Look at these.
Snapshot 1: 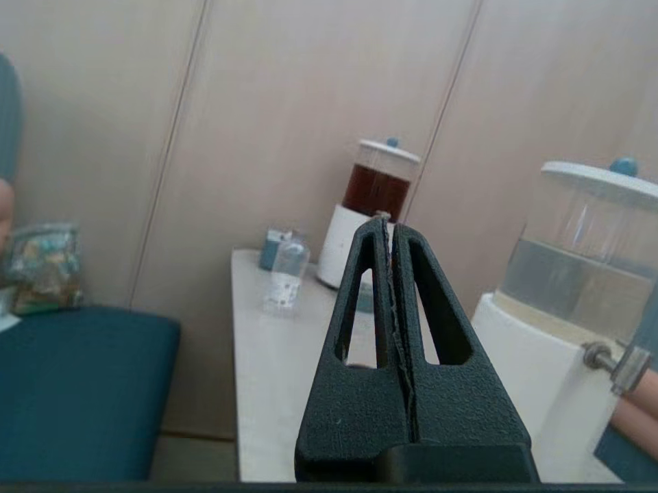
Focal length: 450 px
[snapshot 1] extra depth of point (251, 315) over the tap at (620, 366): 0.5 metres
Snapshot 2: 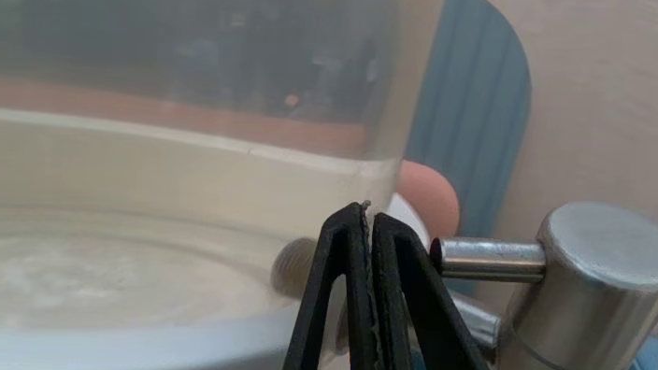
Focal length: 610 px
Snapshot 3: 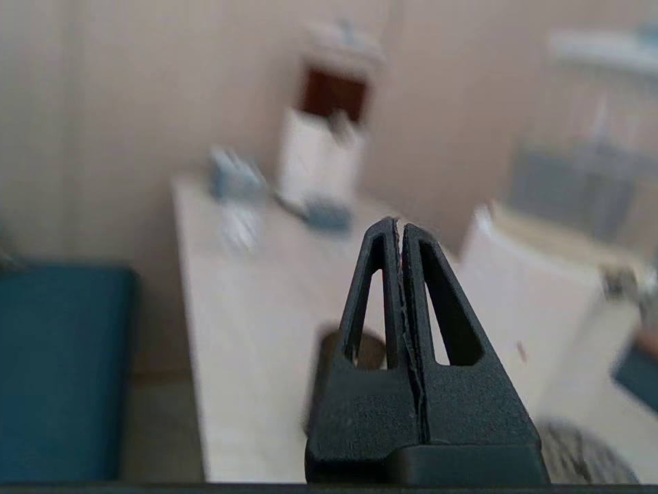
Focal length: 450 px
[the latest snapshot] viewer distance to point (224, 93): 1.3 metres
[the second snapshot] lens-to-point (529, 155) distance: 1.0 metres
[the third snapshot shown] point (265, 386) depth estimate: 0.5 metres
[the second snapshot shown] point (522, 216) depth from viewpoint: 1.1 metres
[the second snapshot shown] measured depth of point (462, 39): 1.0 metres
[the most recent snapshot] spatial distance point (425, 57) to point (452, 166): 0.4 metres
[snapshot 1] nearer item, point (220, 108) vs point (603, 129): point (220, 108)
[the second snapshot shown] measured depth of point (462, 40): 1.0 metres
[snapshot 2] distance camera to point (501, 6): 1.0 metres
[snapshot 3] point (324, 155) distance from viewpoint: 1.1 metres
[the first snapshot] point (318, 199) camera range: 1.5 metres
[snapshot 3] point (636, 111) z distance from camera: 0.4 metres
